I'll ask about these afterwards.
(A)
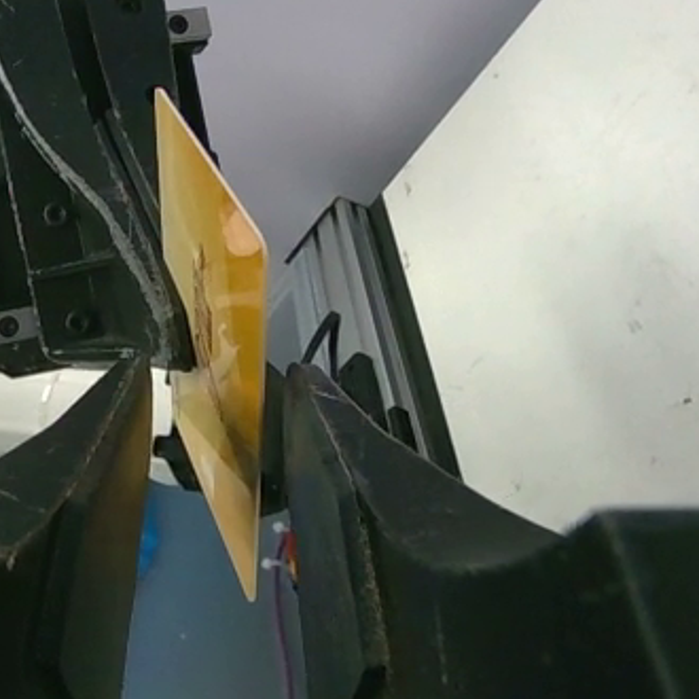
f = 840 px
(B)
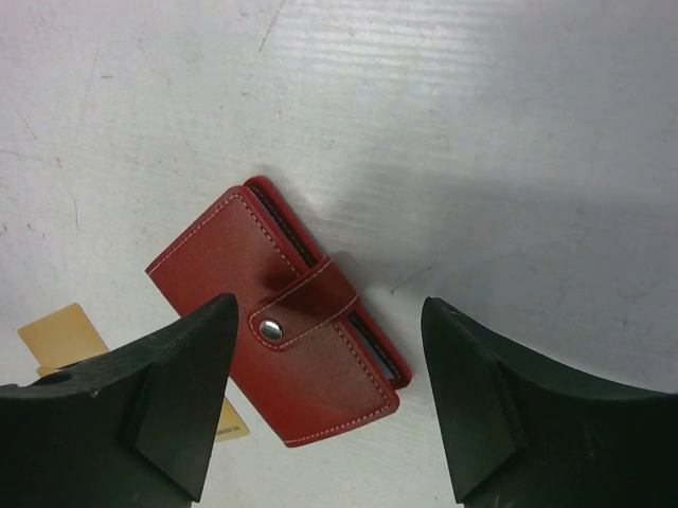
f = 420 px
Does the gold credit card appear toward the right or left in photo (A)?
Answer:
left
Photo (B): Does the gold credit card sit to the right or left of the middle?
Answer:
left
